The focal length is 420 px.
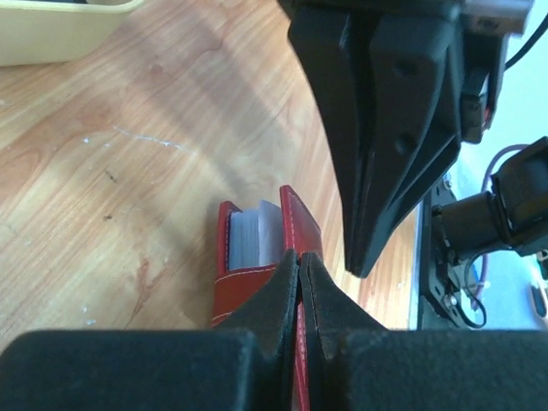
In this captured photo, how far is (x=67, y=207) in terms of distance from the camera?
0.162 metres

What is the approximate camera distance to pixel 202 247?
20.3 cm

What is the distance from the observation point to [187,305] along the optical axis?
186 millimetres

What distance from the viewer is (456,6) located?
0.116m

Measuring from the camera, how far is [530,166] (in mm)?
362

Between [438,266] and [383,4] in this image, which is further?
[438,266]

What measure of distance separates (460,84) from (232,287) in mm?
120

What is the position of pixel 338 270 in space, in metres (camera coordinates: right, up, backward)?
(0.044, -0.044, -0.284)

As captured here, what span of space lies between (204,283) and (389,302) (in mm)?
178

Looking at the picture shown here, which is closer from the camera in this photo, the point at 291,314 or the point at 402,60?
the point at 291,314

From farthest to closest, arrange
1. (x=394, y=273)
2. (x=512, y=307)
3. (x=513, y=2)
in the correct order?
(x=512, y=307) → (x=394, y=273) → (x=513, y=2)

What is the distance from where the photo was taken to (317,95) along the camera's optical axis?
15.7 centimetres

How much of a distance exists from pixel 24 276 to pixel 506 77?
0.682 m

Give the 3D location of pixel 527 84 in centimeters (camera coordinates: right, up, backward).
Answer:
(39.0, 18.7, -61.4)

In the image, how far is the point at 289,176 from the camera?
0.917 feet

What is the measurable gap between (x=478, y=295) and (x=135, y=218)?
0.423 m

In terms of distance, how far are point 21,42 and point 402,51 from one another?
0.124 m

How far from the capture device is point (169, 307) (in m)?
0.179

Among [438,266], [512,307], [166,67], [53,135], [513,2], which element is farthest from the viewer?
[512,307]

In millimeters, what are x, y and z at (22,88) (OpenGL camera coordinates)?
(-95, 44, -166)

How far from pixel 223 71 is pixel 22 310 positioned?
0.582 feet

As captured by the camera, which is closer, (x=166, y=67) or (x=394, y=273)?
(x=166, y=67)

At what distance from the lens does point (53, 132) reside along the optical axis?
16.9 centimetres
